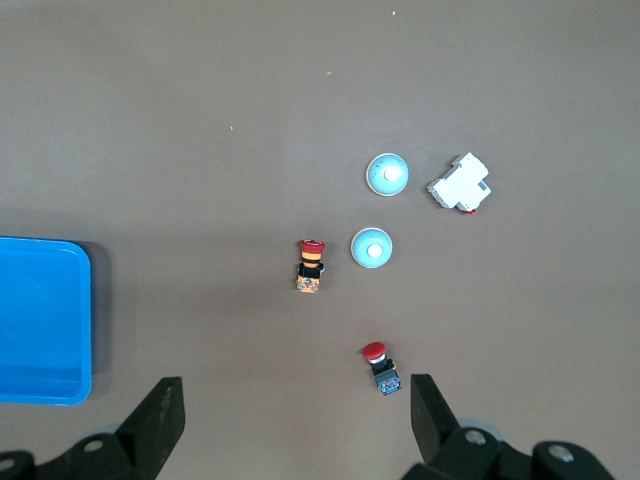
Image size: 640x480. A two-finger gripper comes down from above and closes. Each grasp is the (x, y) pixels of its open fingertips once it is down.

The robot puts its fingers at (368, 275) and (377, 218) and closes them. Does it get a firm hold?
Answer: Yes

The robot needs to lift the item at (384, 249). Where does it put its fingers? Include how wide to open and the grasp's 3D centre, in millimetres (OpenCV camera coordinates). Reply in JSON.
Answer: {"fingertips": [[351, 263], [390, 229]], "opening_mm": 80, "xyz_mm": [75, 8, 601]}

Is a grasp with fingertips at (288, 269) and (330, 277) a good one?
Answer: Yes

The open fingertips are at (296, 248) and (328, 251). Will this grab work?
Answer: Yes

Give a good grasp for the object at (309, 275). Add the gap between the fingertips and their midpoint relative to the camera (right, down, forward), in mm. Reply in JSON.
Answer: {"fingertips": [[293, 262], [330, 267]], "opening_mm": 57, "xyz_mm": [-16, 37, 606]}

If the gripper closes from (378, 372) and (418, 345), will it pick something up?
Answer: No

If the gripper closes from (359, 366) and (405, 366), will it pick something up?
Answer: Yes

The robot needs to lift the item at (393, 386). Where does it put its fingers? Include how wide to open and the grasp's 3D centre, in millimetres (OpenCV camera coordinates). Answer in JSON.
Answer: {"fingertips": [[366, 371], [398, 357]], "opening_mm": 57, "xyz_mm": [98, 201, 630]}

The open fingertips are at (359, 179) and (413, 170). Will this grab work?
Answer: Yes

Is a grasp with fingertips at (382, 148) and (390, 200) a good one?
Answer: Yes

